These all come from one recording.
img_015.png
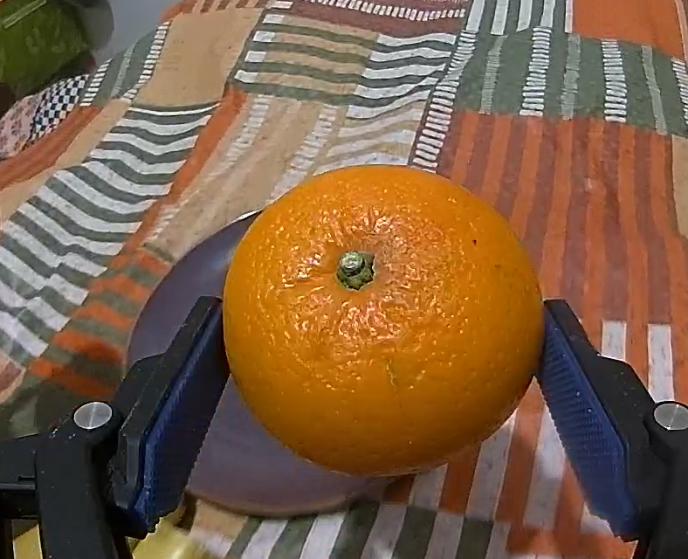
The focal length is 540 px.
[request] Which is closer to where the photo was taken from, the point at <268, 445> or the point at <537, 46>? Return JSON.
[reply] {"value": "point at <268, 445>"}
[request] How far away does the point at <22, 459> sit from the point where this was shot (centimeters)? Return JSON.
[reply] {"value_cm": 7}
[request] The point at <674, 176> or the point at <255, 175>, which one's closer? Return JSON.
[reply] {"value": "point at <674, 176>"}
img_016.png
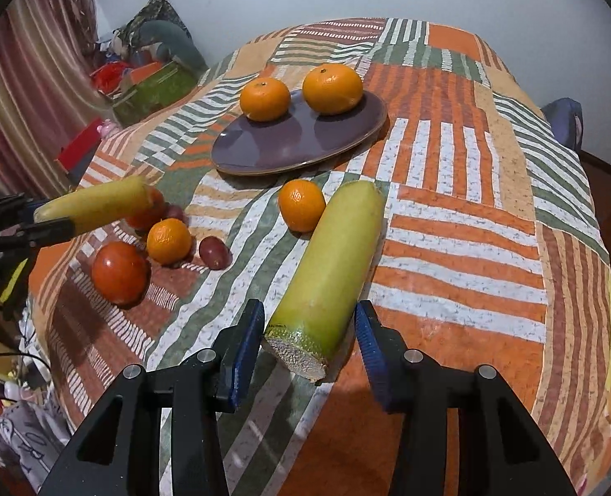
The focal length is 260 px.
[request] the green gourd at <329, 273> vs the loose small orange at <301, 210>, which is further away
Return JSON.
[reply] {"value": "loose small orange"}
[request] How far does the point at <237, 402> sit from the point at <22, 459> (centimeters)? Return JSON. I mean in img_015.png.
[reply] {"value_cm": 19}
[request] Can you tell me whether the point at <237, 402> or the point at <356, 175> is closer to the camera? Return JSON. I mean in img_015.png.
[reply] {"value": "point at <356, 175>"}
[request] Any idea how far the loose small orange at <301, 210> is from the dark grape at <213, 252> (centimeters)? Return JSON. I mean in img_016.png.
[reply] {"value_cm": 6}
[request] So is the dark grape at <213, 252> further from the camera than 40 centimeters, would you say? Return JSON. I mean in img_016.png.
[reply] {"value": false}
